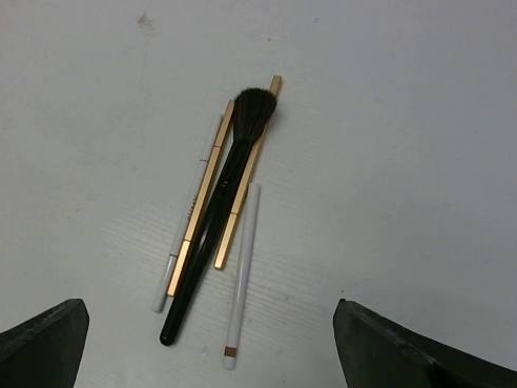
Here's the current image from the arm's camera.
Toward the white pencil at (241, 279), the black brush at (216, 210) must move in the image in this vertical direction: down.
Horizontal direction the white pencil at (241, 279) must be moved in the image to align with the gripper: left.
